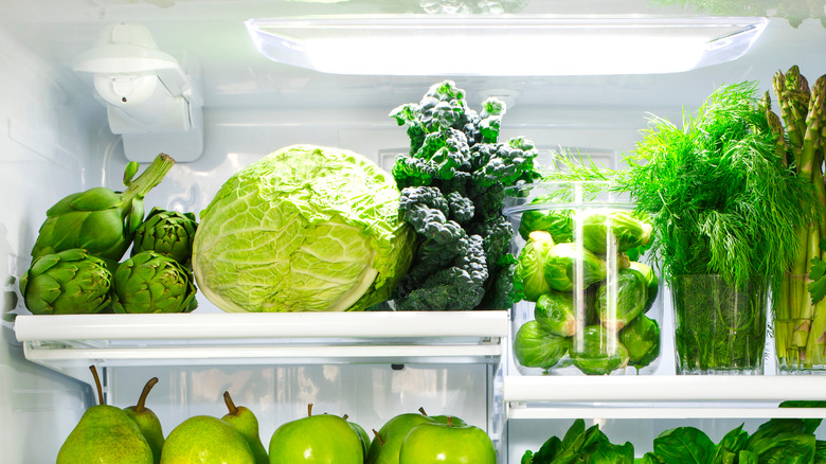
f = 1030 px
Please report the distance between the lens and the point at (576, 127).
45.1 inches
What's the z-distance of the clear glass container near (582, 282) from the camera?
37.0 inches
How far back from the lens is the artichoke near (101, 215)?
38.2 inches
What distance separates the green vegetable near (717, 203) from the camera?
38.1 inches
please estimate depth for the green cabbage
35.8 inches
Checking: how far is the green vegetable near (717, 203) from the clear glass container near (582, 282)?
6.0 inches
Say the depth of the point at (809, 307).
36.9 inches
